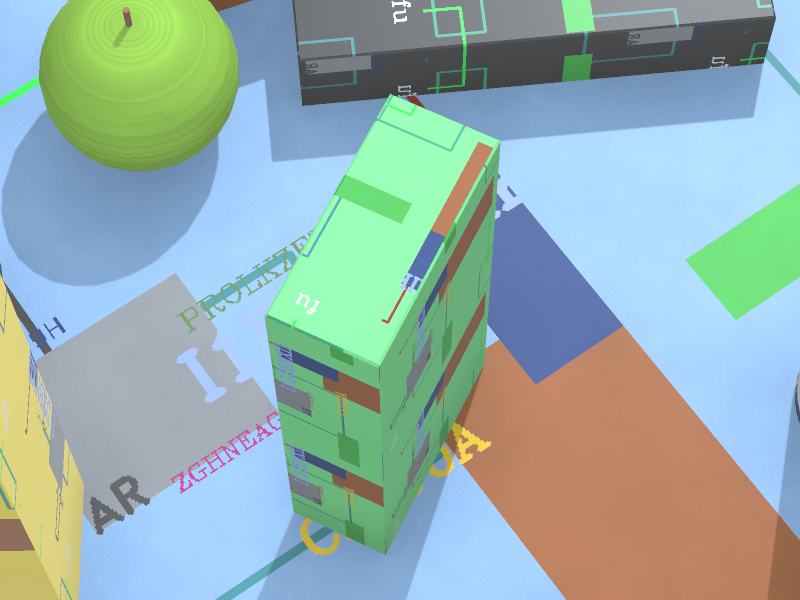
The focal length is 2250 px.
(1) I want to know how far the box at <385, 321> is from the camera. I need it in centimetres.
Solution: It's about 66.4 cm away.
(2) What's the camera depth reading for point <204, 42> in centimetres?
Solution: Around 84.0 cm.
(3) Tell me the distance between the camera and point <600, 70>. I need it in centimetres.
Solution: 89.6 cm from the camera.
(4) Depth of point <716, 415> from the viewer in centimetres?
Solution: The depth is 84.2 cm.
(5) Not the pixel distance, the real one: how far is point <424, 534> from the box at <385, 321> in centimetres?
Solution: roughly 17.9 cm
